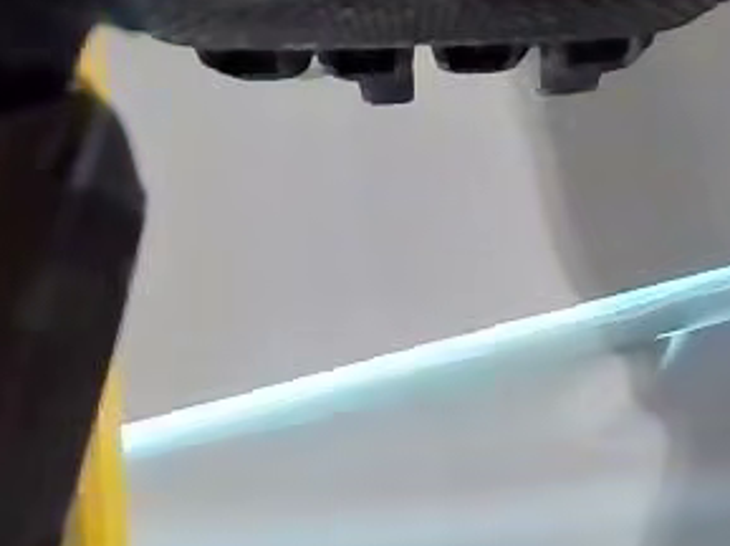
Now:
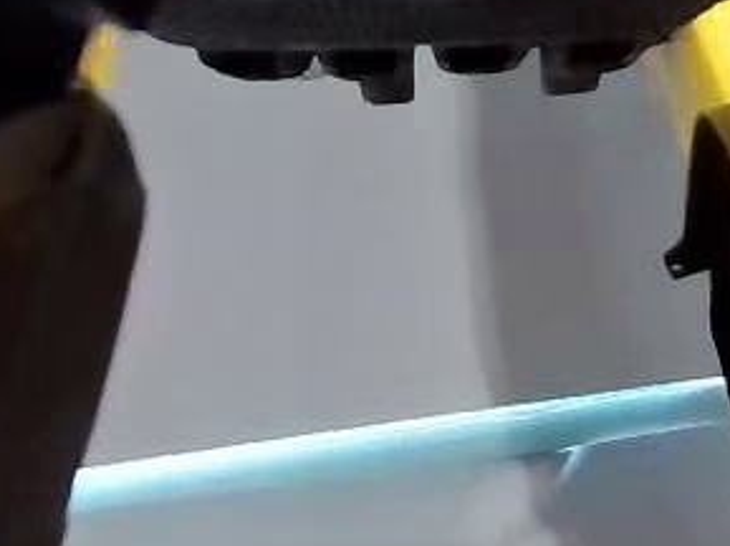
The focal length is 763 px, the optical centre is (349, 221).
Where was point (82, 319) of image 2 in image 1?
on the gripper
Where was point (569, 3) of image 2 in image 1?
on the gripper
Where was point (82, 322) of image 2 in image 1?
on the gripper
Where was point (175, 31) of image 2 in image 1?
on the gripper
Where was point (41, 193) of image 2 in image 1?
on the gripper
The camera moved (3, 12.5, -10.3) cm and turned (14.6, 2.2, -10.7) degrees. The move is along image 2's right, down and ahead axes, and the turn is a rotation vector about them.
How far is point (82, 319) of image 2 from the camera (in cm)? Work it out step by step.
Match in image 1: it moves with the camera, so can't triangulate
Estimated depth ~ 6.3 cm
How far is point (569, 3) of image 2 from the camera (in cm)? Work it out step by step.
Match in image 1: it moves with the camera, so can't triangulate
Estimated depth ~ 6.8 cm
